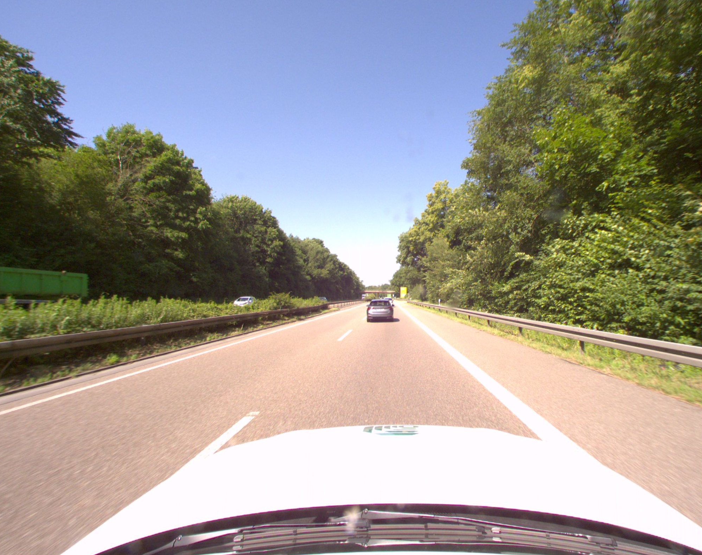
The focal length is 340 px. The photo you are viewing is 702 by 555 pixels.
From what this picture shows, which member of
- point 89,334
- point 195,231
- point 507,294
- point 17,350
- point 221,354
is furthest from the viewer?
point 195,231

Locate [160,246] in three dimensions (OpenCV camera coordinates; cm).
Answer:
(-2151, -332, 4193)

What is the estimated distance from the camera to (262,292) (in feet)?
213

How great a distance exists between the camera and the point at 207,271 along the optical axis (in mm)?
44477

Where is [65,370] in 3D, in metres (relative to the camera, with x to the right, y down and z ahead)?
(-5.90, 1.94, 7.70)

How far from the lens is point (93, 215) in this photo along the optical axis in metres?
30.8

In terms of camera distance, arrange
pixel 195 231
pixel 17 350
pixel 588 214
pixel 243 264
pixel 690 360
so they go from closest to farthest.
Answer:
pixel 690 360 → pixel 17 350 → pixel 588 214 → pixel 195 231 → pixel 243 264

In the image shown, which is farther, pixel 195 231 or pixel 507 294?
pixel 195 231

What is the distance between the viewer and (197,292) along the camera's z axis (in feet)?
147

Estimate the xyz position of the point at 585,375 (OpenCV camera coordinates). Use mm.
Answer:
(4394, 1810, 5867)

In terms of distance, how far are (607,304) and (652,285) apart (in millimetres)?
1478

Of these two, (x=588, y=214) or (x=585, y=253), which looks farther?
(x=588, y=214)

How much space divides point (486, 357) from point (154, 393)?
22.5 ft

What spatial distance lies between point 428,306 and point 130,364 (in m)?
38.2

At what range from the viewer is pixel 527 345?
9897mm

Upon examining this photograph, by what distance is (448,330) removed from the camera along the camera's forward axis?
47.7 ft

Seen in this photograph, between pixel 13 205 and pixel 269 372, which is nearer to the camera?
pixel 269 372

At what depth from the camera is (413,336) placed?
1288 centimetres

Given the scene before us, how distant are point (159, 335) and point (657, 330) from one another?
14.0 meters

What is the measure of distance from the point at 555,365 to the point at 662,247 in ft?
13.8

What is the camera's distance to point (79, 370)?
7.81m

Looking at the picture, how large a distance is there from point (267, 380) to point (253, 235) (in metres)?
65.3

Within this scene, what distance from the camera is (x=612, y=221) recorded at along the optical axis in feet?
31.0
